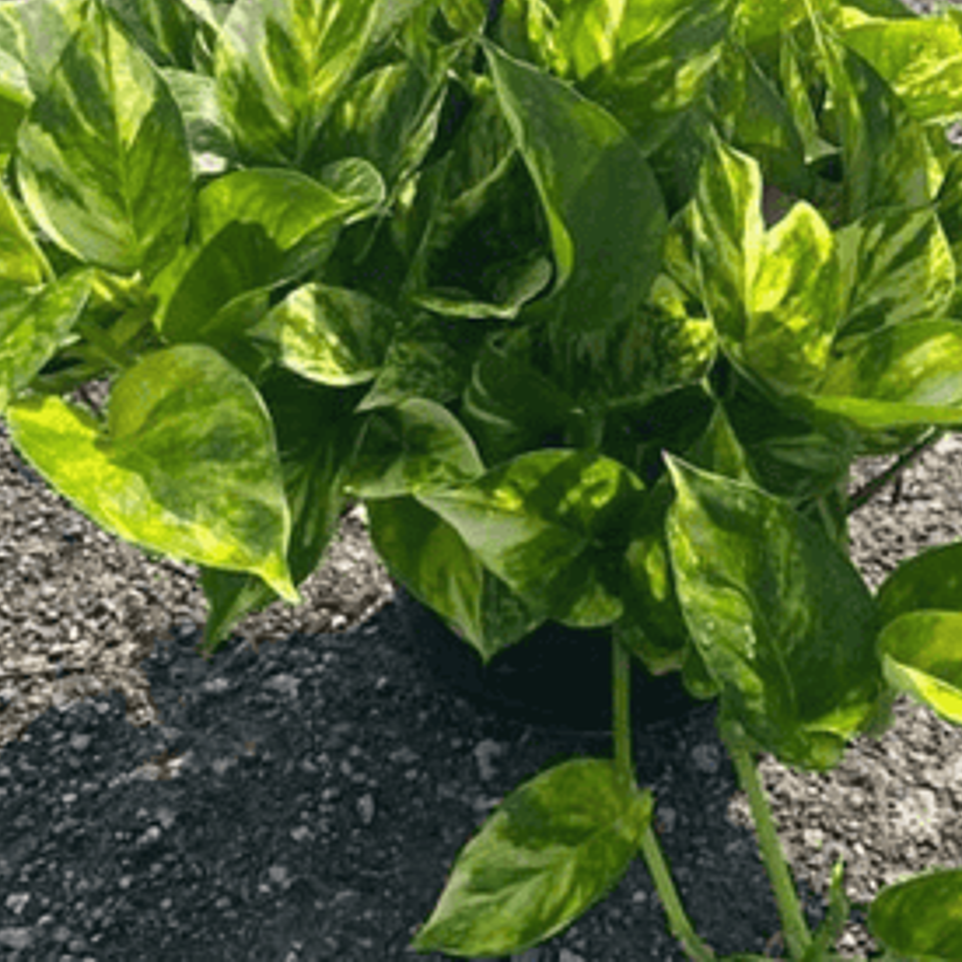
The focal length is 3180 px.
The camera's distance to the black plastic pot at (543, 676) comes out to 1.53 metres.
